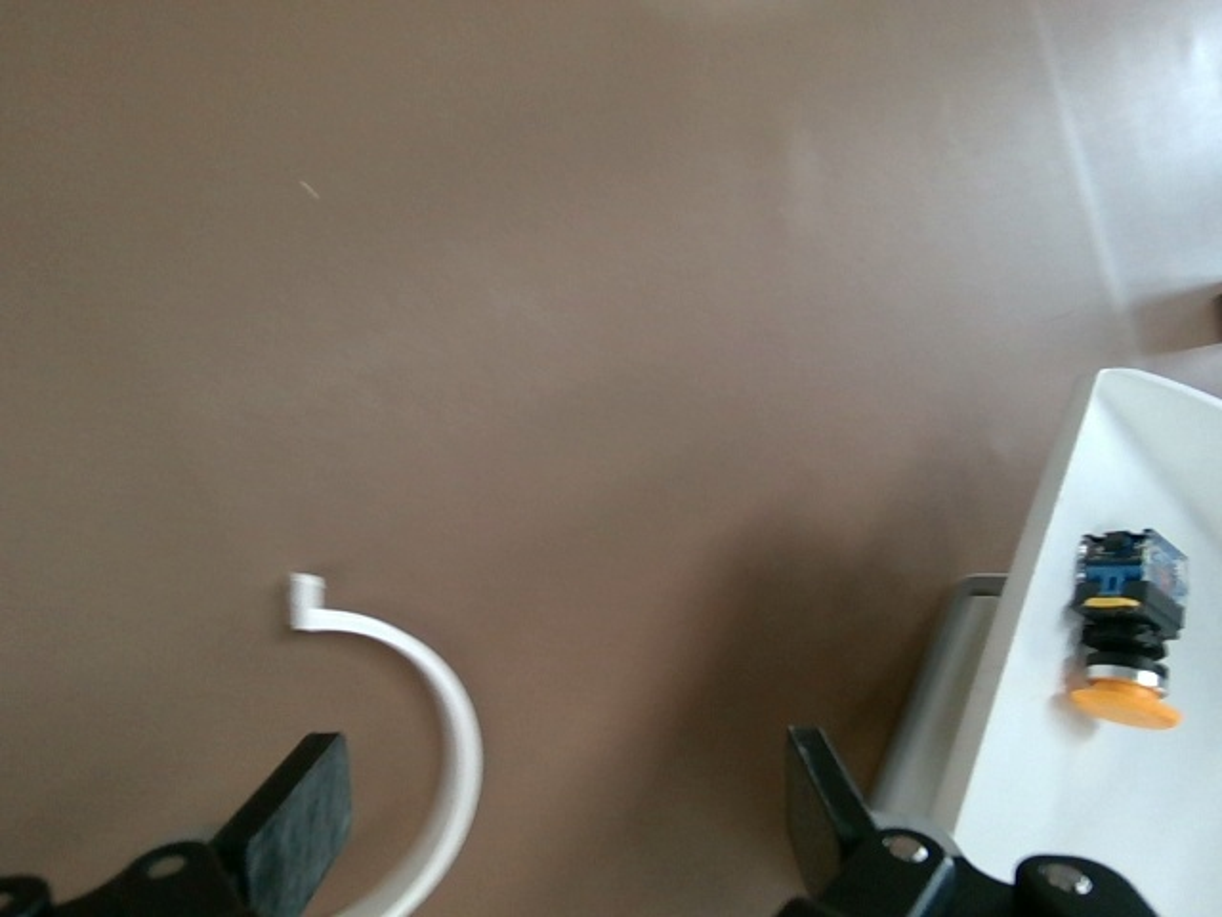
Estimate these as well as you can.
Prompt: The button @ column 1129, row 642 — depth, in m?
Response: 0.343 m

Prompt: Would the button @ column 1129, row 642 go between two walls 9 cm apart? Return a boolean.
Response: true

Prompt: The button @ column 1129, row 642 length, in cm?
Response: 9.2 cm

